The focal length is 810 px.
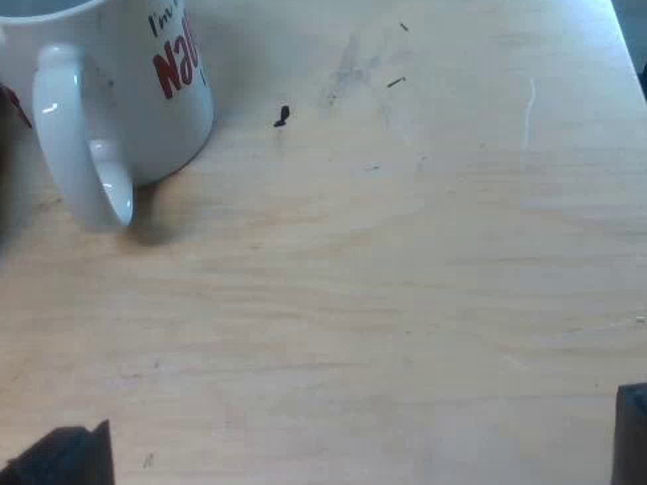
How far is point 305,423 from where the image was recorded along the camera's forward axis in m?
0.292

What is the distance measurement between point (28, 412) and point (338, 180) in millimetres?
157

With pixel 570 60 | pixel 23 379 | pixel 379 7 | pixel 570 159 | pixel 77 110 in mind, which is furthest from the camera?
pixel 379 7

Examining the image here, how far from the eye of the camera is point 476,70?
15.20 inches

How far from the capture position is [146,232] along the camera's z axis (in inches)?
13.74

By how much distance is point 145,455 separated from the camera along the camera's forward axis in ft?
0.955

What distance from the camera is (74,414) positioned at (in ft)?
0.995

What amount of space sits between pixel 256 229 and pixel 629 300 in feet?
0.500

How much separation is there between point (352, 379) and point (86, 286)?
11.8 centimetres

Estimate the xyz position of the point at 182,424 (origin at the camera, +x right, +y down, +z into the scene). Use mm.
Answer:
(-52, 67, 296)

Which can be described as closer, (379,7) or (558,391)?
(558,391)

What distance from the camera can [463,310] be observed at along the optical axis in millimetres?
313

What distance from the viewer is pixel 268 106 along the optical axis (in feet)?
1.263

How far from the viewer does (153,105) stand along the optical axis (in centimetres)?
33.2

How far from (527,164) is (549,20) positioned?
0.303ft

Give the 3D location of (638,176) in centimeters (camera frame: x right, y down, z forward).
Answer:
(13.2, -2.8, 34.2)

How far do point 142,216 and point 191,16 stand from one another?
0.127 meters

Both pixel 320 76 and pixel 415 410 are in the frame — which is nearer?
pixel 415 410

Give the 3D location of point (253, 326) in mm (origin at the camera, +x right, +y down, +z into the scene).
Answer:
(-27, 33, 318)

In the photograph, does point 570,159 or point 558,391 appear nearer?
point 558,391

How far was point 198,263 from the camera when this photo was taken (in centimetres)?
33.7

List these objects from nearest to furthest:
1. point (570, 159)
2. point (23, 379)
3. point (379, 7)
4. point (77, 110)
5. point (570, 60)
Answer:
point (77, 110) < point (23, 379) < point (570, 159) < point (570, 60) < point (379, 7)

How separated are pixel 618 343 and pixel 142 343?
18.1cm
